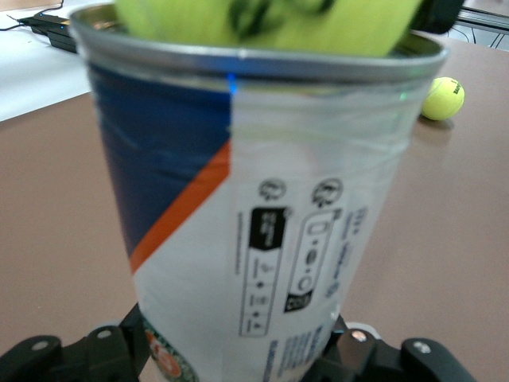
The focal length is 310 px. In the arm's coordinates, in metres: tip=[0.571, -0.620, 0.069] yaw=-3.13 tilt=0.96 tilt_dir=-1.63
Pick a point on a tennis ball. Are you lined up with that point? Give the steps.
Tennis ball: at (270, 24)
Spot straight below the gripper: (233, 363)
Gap right in the image ≈ 0.002 m
Gap up in the image ≈ -0.017 m (as if seen from straight overhead; perspective puts the point's pixel above the landing spot)
Image right, in the arm's axes = (cos(yaw), sin(yaw)) = (cos(-3.13), sin(-3.13)) = (-1.000, -0.012)
Image up, in the arm's axes = (-sin(yaw), cos(yaw)) = (0.012, -1.000)
Move = gap right × image right + gap up × image up = 0.002 × (-1.000, -0.012) + (-0.017) × (0.012, -1.000) = (-0.002, 0.017) m
Target = tip + move = (0.571, -0.620) + (-0.002, 0.017) = (0.569, -0.603) m
Length of the move = √((-0.002)² + 0.017²) = 0.017 m
Lined up (within 0.02 m)? 0.017 < 0.02, so yes
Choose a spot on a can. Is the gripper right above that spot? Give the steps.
Can: at (254, 216)
Spot straight below the gripper: (233, 363)
Gap right in the image ≈ 0.001 m
Gap up in the image ≈ -0.039 m (as if seen from straight overhead; perspective puts the point's pixel above the landing spot)
Image right, in the arm's axes = (cos(yaw), sin(yaw)) = (cos(-3.13), sin(-3.13)) = (-1.000, -0.012)
Image up, in the arm's axes = (-sin(yaw), cos(yaw)) = (0.012, -1.000)
Move = gap right × image right + gap up × image up = 0.001 × (-1.000, -0.012) + (-0.039) × (0.012, -1.000) = (-0.001, 0.039) m
Target = tip + move = (0.571, -0.620) + (-0.001, 0.039) = (0.570, -0.581) m
Length of the move = √((-0.001)² + 0.039²) = 0.039 m
Lined up (within 0.02 m)? 0.039 ≥ 0.02, so no
